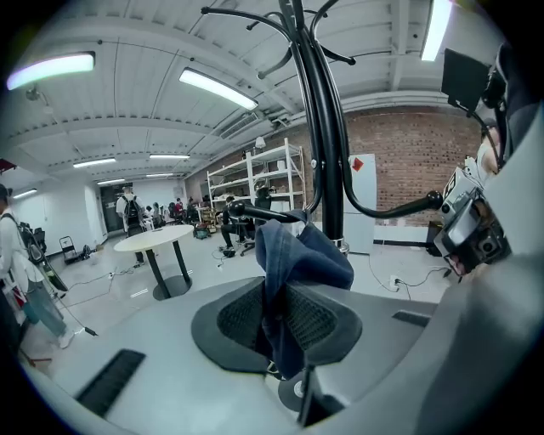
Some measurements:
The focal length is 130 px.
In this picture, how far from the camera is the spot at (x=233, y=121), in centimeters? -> 253.6
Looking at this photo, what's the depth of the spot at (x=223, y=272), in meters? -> 1.750
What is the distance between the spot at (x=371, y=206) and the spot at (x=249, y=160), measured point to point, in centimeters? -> 242.9
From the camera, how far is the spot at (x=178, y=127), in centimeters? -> 214.1
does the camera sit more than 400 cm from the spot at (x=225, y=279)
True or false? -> false
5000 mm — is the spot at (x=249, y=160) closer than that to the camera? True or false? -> true
